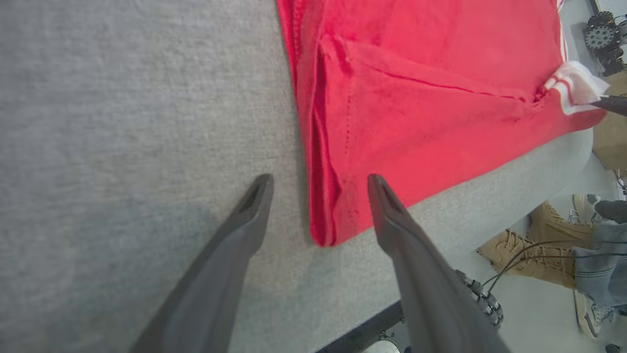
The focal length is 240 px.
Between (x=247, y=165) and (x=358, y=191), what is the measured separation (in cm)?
6.0

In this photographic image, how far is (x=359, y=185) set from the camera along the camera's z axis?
0.126 meters

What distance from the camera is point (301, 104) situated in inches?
4.20

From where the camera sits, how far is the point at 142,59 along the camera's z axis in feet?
0.264

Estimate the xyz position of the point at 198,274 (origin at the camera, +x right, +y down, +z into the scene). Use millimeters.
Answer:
(-30, 27, 61)

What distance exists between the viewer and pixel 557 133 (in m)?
0.250

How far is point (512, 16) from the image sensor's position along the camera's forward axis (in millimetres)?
215

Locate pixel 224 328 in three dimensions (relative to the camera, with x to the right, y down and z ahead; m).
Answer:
(-0.024, 0.043, 0.063)

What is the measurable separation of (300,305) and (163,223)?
0.240 feet

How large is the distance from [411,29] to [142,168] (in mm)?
161

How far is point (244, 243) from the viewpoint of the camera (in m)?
0.074

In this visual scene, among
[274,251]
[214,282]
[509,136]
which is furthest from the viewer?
[509,136]

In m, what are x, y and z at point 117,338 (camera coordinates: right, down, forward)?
(-0.068, 0.059, 0.079)

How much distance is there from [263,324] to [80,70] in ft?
0.389

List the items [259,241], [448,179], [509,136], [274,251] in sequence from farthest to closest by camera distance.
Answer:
[509,136] → [448,179] → [274,251] → [259,241]

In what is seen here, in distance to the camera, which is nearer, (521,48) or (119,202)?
(119,202)

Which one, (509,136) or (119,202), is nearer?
(119,202)

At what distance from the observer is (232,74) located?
9.5 cm

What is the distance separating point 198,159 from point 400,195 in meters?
0.111

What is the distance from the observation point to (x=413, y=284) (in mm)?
65

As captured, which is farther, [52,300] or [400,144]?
[400,144]

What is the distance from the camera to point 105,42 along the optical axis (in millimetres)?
75

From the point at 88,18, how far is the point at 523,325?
1.373 m
